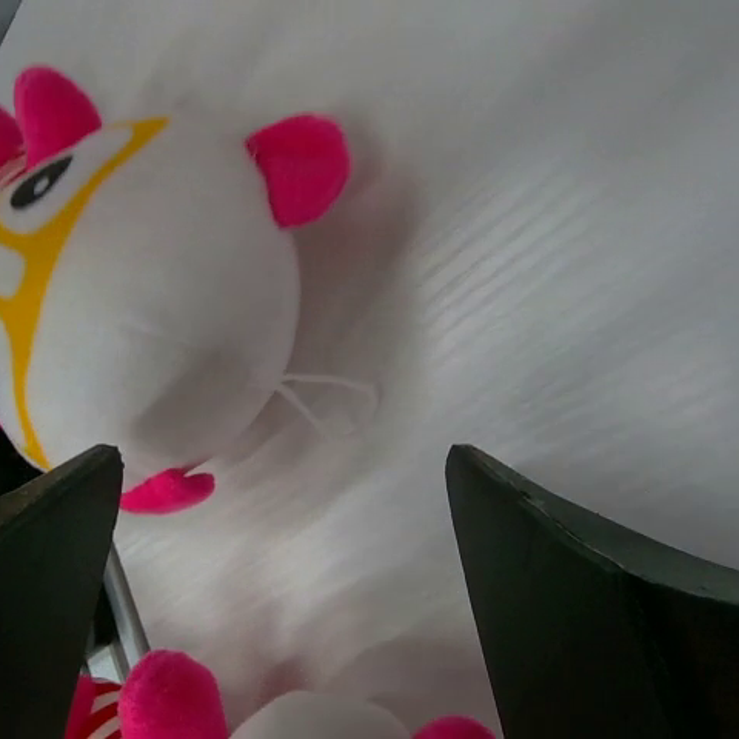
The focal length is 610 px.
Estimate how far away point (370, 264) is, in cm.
18.5
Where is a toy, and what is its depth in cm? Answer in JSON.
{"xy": [116, 277], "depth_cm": 14.7}
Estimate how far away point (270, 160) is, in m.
0.169
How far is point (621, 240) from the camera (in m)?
0.142
